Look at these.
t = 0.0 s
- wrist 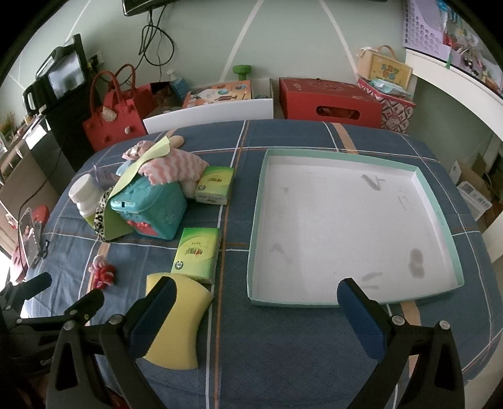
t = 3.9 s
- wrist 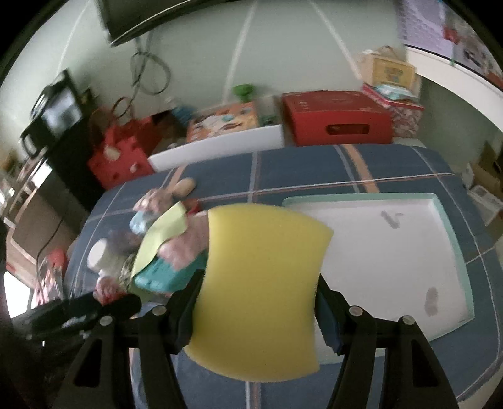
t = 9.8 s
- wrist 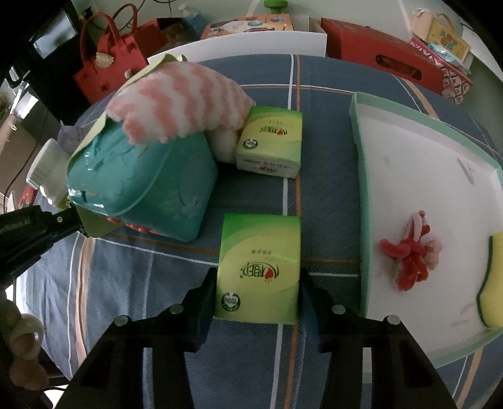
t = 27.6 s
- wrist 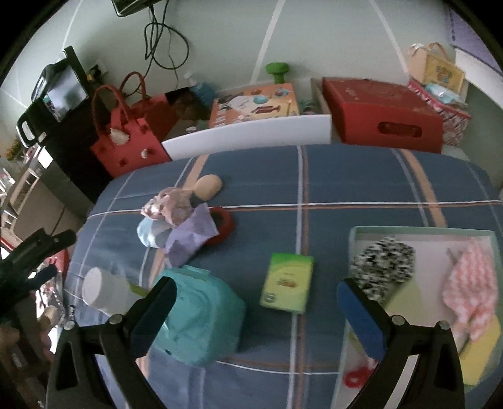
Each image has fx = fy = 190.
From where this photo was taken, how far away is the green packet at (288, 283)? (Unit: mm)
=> Approximately 193 mm
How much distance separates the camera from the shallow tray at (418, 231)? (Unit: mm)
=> Approximately 179 mm
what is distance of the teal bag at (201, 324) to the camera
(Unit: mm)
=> Approximately 131 mm
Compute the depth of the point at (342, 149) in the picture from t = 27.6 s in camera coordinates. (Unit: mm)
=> Approximately 320 mm
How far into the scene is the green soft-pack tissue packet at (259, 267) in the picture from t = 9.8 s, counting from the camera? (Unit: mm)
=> Approximately 104 mm
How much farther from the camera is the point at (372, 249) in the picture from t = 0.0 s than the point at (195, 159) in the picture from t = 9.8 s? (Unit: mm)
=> 102 mm
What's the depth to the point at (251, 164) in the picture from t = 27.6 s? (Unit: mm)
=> Approximately 344 mm
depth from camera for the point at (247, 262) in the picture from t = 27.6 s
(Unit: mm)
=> Approximately 241 mm
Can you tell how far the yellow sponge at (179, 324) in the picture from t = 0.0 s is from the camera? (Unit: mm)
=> Approximately 150 mm
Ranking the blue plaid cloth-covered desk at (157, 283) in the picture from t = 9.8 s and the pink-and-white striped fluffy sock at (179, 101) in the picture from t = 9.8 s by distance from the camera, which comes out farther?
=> The blue plaid cloth-covered desk
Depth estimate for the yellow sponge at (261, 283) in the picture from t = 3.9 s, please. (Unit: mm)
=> Approximately 86 mm
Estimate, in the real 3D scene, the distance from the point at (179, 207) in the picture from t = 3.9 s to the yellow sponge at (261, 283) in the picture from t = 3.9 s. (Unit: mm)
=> Approximately 187 mm
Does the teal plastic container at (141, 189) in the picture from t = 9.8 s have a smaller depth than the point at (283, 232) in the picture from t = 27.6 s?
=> Yes
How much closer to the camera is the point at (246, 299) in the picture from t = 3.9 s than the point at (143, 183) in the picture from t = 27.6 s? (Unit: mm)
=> 316 mm
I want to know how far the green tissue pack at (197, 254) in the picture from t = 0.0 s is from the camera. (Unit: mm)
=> Approximately 206 mm
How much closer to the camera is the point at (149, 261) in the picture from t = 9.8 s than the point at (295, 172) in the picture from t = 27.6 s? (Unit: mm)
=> 172 mm
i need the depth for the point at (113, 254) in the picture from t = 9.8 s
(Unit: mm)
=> Approximately 143 mm
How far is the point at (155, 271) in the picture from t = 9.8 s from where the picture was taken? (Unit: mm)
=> Approximately 133 mm
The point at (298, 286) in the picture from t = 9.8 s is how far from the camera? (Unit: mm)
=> Approximately 101 mm
